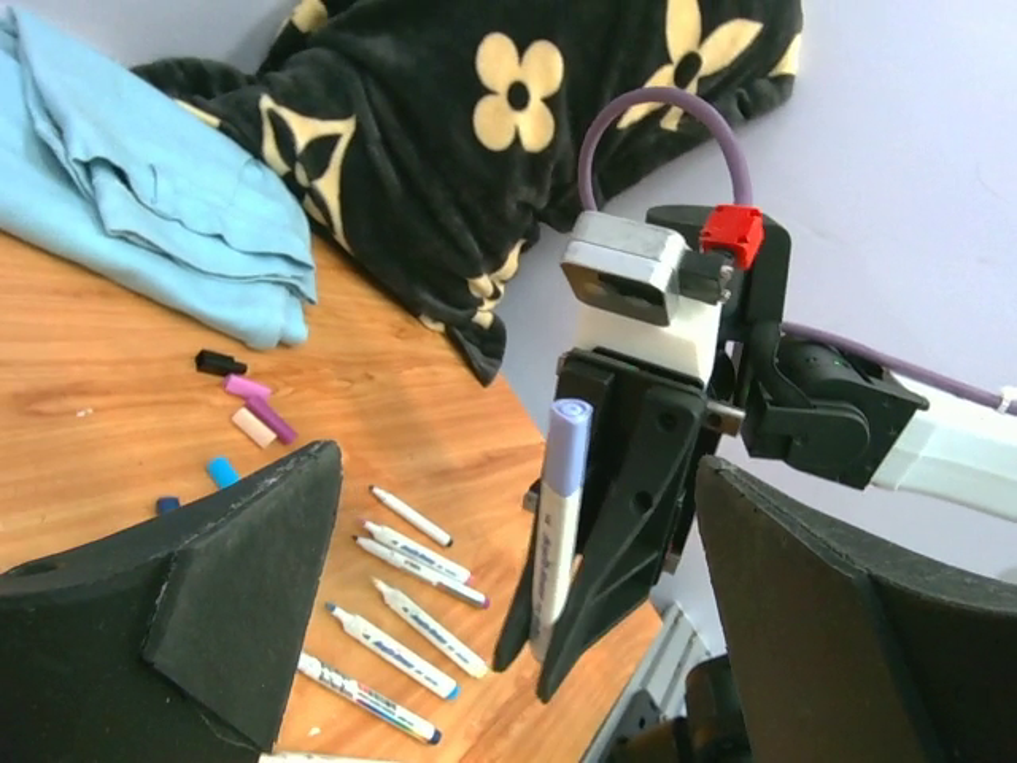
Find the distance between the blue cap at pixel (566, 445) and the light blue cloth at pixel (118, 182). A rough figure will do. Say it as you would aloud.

Thirty-nine centimetres

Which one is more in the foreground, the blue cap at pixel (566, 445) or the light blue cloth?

The blue cap

